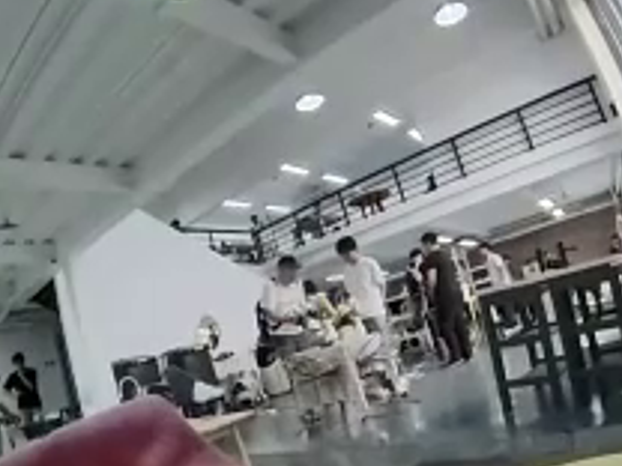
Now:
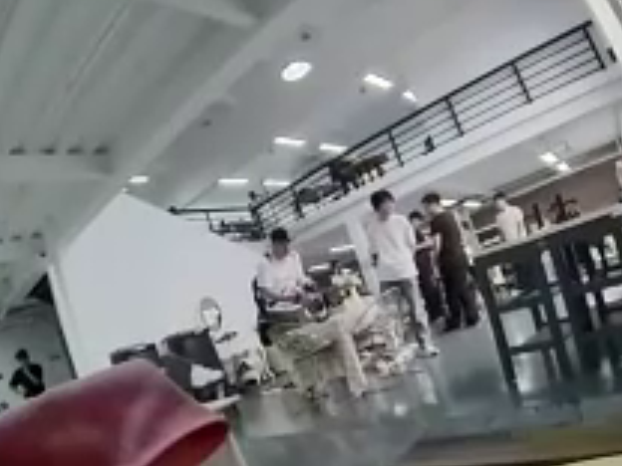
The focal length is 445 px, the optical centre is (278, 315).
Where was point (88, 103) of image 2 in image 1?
[122, 118]
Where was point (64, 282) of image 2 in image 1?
[72, 290]
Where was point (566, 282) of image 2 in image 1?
[564, 322]
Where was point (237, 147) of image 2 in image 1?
[245, 171]
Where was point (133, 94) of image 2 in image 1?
[165, 114]
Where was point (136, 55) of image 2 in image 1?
[175, 78]
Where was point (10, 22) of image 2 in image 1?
[64, 35]
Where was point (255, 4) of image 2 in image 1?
[296, 44]
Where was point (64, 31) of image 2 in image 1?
[113, 49]
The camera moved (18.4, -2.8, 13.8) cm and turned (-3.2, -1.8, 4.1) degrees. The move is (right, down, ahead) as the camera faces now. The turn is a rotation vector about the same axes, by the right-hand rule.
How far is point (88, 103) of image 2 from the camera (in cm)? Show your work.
Same point in image 1: (122, 118)
Lens distortion: too large to triangulate
Depth ≈ 283.1 cm
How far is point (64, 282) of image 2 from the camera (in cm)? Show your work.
Same point in image 1: (72, 290)
Lens distortion: too large to triangulate
Depth ≈ 445.0 cm
